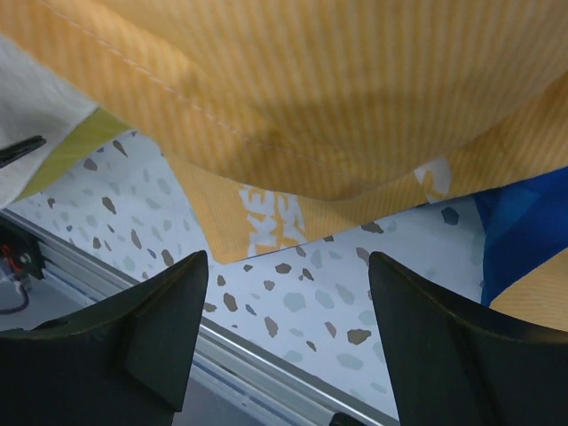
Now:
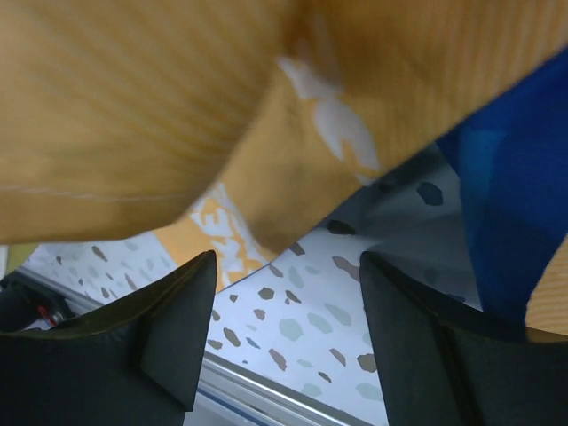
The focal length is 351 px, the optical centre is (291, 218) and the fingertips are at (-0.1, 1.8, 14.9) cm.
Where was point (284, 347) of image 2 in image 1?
[281, 316]
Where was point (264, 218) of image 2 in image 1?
[316, 208]
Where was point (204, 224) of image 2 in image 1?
[249, 201]
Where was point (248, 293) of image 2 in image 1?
[264, 266]
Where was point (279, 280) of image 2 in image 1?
[300, 258]
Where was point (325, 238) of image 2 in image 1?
[356, 232]
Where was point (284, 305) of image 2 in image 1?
[296, 280]
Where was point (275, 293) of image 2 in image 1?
[292, 269]
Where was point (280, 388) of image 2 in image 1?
[263, 353]
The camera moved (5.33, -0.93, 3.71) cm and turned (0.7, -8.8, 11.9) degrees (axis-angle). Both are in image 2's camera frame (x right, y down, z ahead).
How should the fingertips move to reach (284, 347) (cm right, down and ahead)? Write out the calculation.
Same point in image 1: (281, 316)
Lens distortion: small
With the camera's turn undone = (281, 316) rotated by (-0.7, 8.8, -11.9) degrees = (356, 316)
Parallax in x = 356 − 284 = 72 px
Pixels from centre = 356 − 291 = 65 px
Depth = (focal length × move right − pixels from centre × move ahead) ÷ parallax = (351 × 5.33 − 65 × 3.71) ÷ 72 = (1870.83 − 241.15) ÷ 72 = 1629.68 ÷ 72 = 22.6 cm
Right of the camera = (x − centre x) × depth ÷ focal length = (284 − 291) × 22.6 ÷ 351 = -0.5 cm
Down from the camera = (y − centre y) × depth ÷ focal length = (347 − 218) × 22.6 ÷ 351 = 8.3 cm
From the fingertips = (right, down, depth) − fingertips = (-0.5, 8.3, 22.6) − (-0.1, 1.8, 14.9) = (-0.4, 6.5, 7.7) cm
Between the fingers? no
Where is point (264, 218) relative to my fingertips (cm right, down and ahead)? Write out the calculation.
Same point in image 1: (316, 208)
Lens distortion: small
With the camera's turn undone = (316, 208) rotated by (-0.7, 8.8, -11.9) degrees = (369, 201)
Parallax in x = 369 − 264 = 105 px
Pixels from centre = 369 − 291 = 78 px
Depth = (focal length × move right − pixels from centre × move ahead) ÷ parallax = (351 × 5.33 − 78 × 3.71) ÷ 105 = (1870.83 − 289.38) ÷ 105 = 1581.45 ÷ 105 = 15.1 cm
Right of the camera = (x − centre x) × depth ÷ focal length = (264 − 291) × 15.1 ÷ 351 = -1.2 cm
Down from the camera = (y − centre y) × depth ÷ focal length = (218 − 218) × 15.1 ÷ 351 = 0.0 cm
From the fingertips = (right, down, depth) − fingertips = (-1.2, 0.0, 15.1) − (-0.1, 1.8, 14.9) = (-1.1, -1.8, 0.2) cm
Between the fingers? maybe
